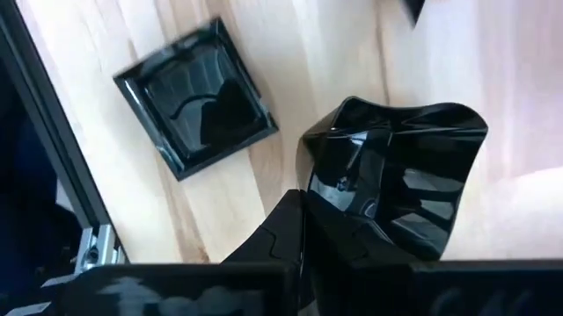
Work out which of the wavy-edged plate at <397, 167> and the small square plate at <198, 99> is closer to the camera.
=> Should be the wavy-edged plate.
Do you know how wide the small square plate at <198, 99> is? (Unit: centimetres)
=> 6 cm or so.
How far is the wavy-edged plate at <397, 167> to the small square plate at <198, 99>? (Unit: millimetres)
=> approx 104 mm
